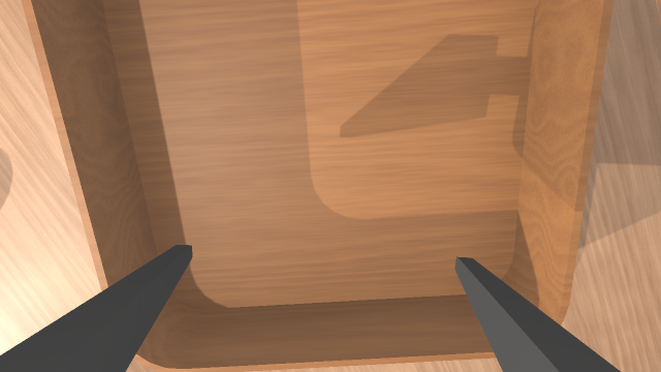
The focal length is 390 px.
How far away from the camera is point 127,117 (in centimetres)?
19.7

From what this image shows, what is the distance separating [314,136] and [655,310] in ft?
0.767

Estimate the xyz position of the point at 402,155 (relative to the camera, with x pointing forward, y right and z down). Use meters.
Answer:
(0.204, 0.038, -0.016)

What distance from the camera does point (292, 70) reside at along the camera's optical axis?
191 mm

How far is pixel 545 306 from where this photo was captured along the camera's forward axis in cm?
18.8

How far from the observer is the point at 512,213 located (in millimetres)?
214

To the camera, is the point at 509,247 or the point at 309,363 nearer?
the point at 309,363

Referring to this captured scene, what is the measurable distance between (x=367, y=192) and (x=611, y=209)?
13.8 centimetres

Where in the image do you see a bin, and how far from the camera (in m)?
[326, 164], 0.205 m

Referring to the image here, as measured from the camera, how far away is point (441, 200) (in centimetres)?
21.2

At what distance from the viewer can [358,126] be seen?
0.199 meters

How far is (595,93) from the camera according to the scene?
0.148 meters

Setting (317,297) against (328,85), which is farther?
(317,297)

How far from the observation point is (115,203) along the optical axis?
182mm

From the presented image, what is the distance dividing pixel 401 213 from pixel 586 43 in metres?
0.112

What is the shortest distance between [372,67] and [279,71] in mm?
46

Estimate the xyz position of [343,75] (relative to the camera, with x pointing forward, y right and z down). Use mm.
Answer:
(192, 6, -54)
